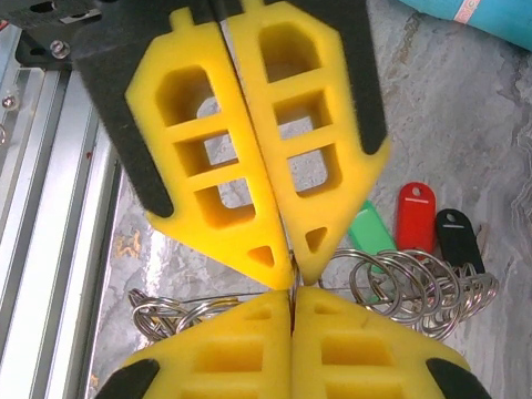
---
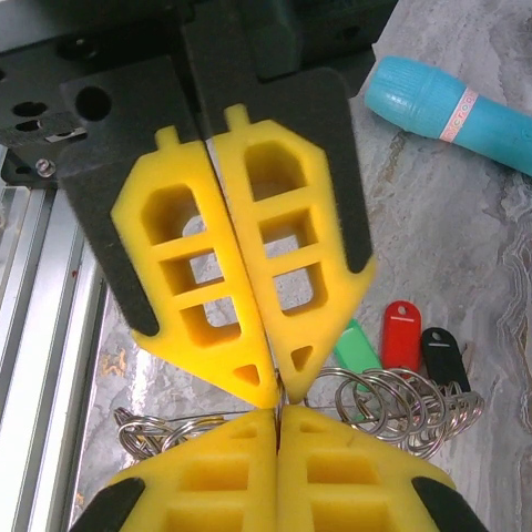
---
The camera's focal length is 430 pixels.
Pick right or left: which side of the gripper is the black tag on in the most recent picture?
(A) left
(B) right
B
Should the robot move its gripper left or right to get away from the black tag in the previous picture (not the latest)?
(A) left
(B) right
A
